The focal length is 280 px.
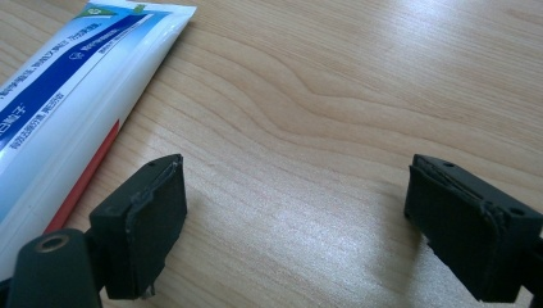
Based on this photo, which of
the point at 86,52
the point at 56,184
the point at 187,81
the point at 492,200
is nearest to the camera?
the point at 492,200

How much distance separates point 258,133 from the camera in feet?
0.394

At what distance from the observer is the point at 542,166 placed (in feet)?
0.366

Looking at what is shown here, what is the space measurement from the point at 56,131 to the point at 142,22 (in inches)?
2.78

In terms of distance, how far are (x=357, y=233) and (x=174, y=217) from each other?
6.3 centimetres

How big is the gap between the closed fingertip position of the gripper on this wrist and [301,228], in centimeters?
2.3

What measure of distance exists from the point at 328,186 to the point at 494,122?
3.20 inches

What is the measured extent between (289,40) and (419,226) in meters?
0.109

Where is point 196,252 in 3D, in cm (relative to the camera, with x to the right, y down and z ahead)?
(-2.6, 3.4, 9.7)

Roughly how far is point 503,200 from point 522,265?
13 mm

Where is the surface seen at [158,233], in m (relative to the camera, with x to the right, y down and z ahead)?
(-0.028, 0.020, 0.069)

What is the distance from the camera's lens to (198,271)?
0.094 metres

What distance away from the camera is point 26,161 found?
8.3cm

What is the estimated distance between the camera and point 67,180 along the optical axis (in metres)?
0.093

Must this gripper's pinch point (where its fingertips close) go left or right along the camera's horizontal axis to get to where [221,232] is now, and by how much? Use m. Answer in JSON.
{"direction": "left", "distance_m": 0.027}

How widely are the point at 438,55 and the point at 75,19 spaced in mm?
178

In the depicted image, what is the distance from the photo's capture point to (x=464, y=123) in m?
0.121

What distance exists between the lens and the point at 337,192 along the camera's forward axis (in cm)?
10.7

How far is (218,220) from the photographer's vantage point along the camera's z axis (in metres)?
0.103

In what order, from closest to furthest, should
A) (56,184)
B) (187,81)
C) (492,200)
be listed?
(492,200) < (56,184) < (187,81)

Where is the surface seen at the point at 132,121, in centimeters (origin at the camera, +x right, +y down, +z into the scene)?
(-6.2, -1.4, 12.4)

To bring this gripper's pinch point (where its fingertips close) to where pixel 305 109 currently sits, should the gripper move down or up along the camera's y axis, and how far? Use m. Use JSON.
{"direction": "up", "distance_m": 0.026}

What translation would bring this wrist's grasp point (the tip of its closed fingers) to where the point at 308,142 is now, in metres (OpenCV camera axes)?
(0.007, -0.011, 0.005)

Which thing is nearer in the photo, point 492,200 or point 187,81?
point 492,200

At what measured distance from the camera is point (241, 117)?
12.4cm

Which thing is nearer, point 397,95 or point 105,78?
point 105,78

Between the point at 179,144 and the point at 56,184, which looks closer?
the point at 56,184
